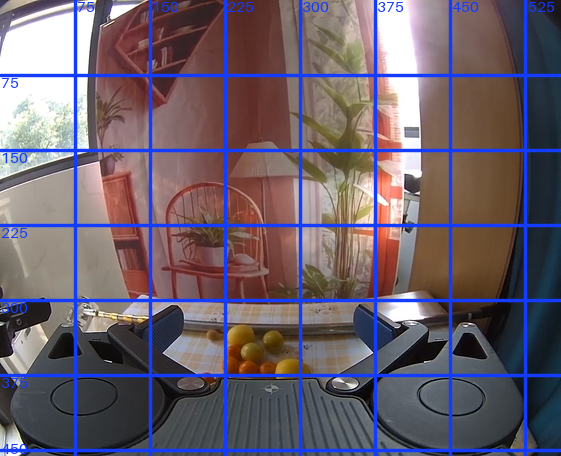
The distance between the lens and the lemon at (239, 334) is 21.1 inches.
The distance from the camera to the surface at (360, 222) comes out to 34.3 inches.
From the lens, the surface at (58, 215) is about 41.9 inches away.
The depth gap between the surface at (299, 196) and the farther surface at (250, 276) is 5.6 inches.
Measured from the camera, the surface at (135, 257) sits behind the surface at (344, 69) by 15.3 inches.
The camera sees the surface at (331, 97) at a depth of 29.2 inches.
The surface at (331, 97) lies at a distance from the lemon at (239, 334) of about 29.5 inches.
